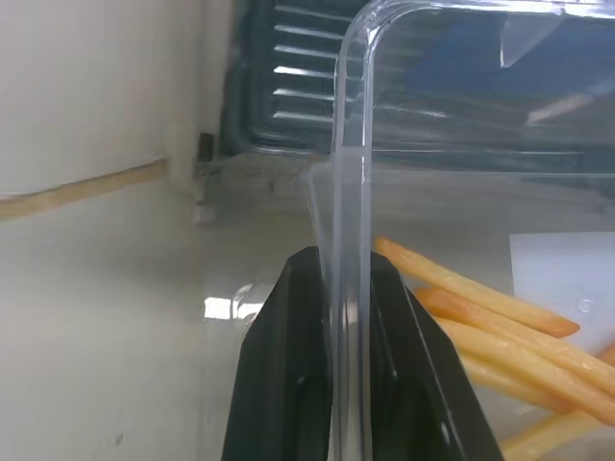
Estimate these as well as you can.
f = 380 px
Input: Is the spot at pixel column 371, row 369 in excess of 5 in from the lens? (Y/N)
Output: N
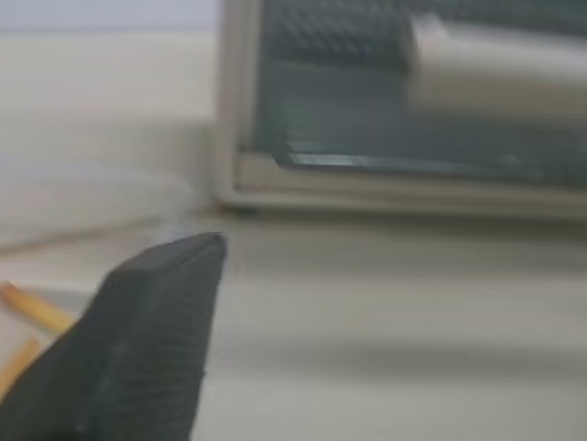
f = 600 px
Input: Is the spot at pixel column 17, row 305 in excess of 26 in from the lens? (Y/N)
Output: N
